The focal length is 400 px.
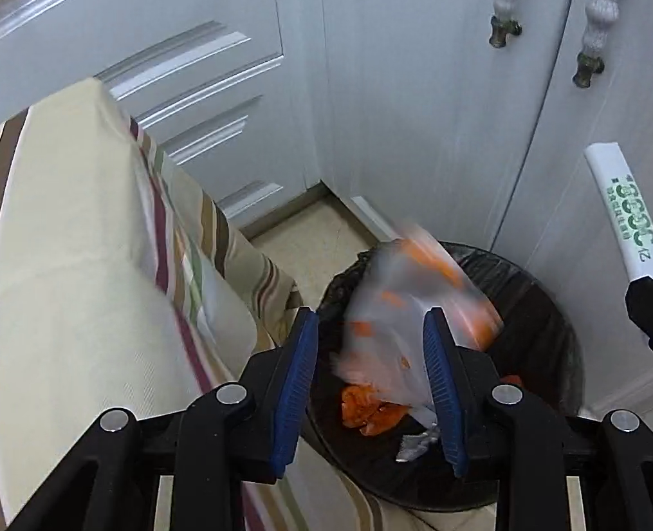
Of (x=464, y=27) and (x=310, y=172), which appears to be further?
(x=310, y=172)

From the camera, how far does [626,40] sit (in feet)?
0.579

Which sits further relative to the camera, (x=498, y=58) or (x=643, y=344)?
(x=643, y=344)

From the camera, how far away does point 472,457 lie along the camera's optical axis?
6.4cm

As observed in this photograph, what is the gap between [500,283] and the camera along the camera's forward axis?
1.302 feet

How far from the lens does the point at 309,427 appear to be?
325mm

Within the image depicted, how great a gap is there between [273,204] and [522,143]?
551mm

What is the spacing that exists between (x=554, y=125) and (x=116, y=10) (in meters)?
0.501

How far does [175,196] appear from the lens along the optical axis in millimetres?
345

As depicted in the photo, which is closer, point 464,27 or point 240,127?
point 464,27

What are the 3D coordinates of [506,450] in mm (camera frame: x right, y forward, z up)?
(33, 64, -36)

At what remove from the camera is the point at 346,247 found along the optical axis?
0.857 meters

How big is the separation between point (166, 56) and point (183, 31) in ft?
0.137

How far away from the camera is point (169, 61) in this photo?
46.3cm

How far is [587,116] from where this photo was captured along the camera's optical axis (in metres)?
0.242

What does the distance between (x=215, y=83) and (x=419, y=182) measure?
33.3 cm

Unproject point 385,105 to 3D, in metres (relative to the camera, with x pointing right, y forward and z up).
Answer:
(0.073, 0.475, 0.205)
